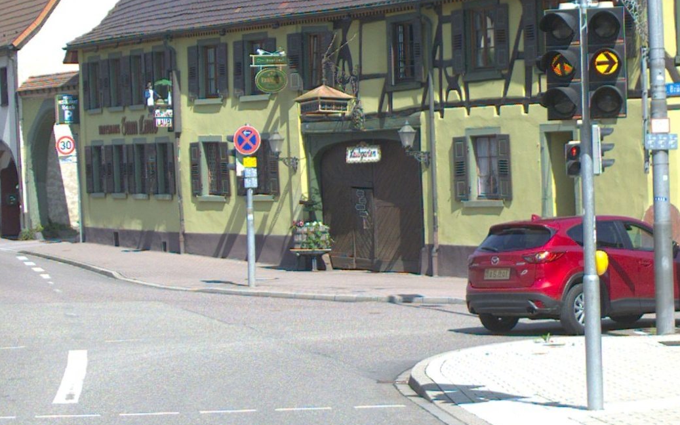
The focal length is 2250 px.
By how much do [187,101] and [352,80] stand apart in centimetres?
777

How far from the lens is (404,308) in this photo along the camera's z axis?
40.0 metres

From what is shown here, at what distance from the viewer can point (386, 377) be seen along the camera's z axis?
24.6 meters

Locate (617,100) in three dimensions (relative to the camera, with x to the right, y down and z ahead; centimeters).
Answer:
(559, -224, 4556)

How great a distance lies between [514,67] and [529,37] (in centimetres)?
77

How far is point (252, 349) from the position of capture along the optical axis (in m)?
30.0

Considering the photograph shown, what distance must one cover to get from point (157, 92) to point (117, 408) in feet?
142

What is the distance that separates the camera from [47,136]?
72828 millimetres

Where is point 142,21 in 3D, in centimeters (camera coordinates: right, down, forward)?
(-578, -556, 6573)

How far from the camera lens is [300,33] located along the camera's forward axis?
55.6 meters

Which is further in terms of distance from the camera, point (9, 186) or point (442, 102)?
point (9, 186)

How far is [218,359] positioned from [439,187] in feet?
77.8

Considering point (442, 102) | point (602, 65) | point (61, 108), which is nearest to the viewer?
point (602, 65)

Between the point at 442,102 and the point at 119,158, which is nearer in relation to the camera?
the point at 442,102

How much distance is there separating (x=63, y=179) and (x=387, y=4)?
2365cm

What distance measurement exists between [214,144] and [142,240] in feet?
22.2

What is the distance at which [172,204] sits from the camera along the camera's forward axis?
2459 inches

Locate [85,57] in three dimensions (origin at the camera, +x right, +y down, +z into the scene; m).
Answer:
(-8.37, -5.08, 74.01)

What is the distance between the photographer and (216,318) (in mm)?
37288

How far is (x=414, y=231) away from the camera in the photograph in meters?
52.4

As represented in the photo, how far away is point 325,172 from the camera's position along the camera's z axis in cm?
5455

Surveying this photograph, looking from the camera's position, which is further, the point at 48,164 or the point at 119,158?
the point at 48,164

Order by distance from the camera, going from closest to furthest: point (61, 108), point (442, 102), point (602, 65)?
point (602, 65)
point (442, 102)
point (61, 108)
